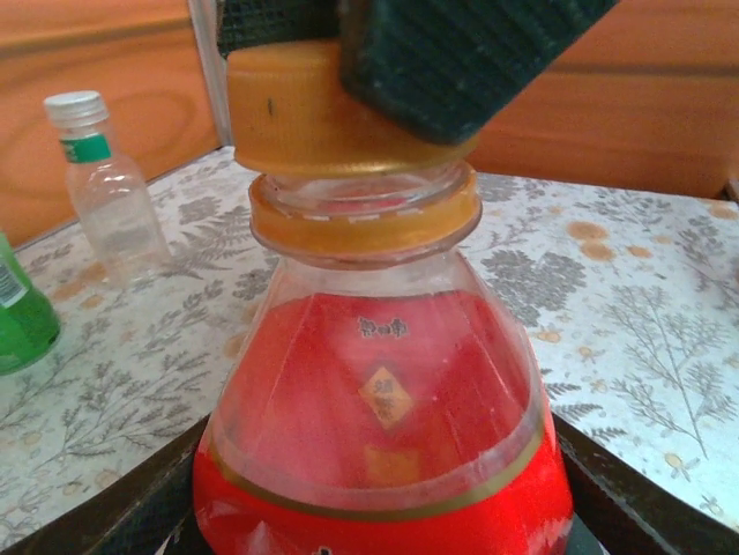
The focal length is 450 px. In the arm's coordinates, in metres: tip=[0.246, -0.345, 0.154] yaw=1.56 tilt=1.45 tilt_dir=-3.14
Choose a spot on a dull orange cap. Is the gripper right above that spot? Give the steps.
Dull orange cap: at (325, 139)
Spot straight below the gripper: (378, 431)
Offset right in the image ≈ -0.002 m
Offset up in the image ≈ -0.008 m (as if seen from straight overhead; perspective puts the point's pixel above the landing spot)
Image right, in the arm's axes = (cos(yaw), sin(yaw)) = (cos(1.56), sin(1.56)) = (0.011, 1.000)
Image up, in the arm's axes = (-sin(yaw), cos(yaw)) = (-1.000, 0.011)
Move = offset right × image right + offset up × image up = -0.002 × (0.011, 1.000) + (-0.008) × (-1.000, 0.011) = (0.008, -0.002) m
Target = tip + move = (0.246, -0.345) + (0.008, -0.002) = (0.254, -0.347) m
Length of the move = √(0.008² + (-0.002)²) = 0.008 m
Lined up (within 0.02 m)? 0.008 < 0.02, so yes
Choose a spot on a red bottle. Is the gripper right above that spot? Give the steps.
Red bottle: at (381, 424)
Spot straight below the gripper: (378, 431)
Offset right in the image ≈ 0.002 m
Offset up in the image ≈ -0.020 m
Image right, in the arm's axes = (cos(yaw), sin(yaw)) = (cos(1.56), sin(1.56)) = (0.011, 1.000)
Image up, in the arm's axes = (-sin(yaw), cos(yaw)) = (-1.000, 0.011)
Move = offset right × image right + offset up × image up = 0.002 × (0.011, 1.000) + (-0.020) × (-1.000, 0.011) = (0.020, 0.002) m
Target = tip + move = (0.246, -0.345) + (0.020, 0.002) = (0.266, -0.343) m
Length of the move = √(0.020² + 0.002²) = 0.02010 m
Lined up (within 0.02 m)? 0.02010 ≥ 0.02, so no
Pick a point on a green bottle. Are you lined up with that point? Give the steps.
Green bottle: at (29, 323)
Spot straight below the gripper: (378, 431)
Offset right in the image ≈ -0.260 m
Offset up in the image ≈ 0.187 m
Image right, in the arm's axes = (cos(yaw), sin(yaw)) = (cos(1.56), sin(1.56)) = (0.011, 1.000)
Image up, in the arm's axes = (-sin(yaw), cos(yaw)) = (-1.000, 0.011)
Move = offset right × image right + offset up × image up = -0.260 × (0.011, 1.000) + 0.187 × (-1.000, 0.011) = (-0.190, -0.258) m
Target = tip + move = (0.246, -0.345) + (-0.190, -0.258) = (0.056, -0.603) m
Length of the move = √((-0.190)² + (-0.258)²) = 0.320 m
Lined up (within 0.02 m)? 0.320 ≥ 0.02, so no
